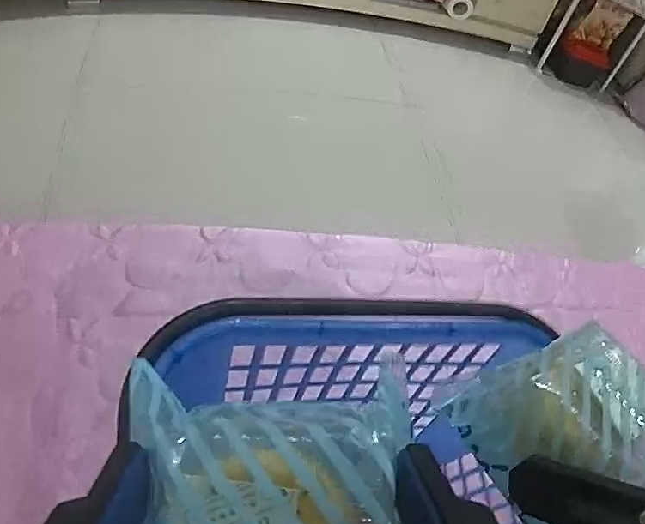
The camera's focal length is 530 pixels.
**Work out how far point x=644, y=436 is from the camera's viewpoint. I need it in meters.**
Close to 0.114 m.

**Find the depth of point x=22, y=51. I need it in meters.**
It's 1.024 m away.

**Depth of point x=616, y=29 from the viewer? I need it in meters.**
That's 1.319 m.

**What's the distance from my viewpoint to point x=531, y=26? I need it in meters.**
Approximately 1.382 m.

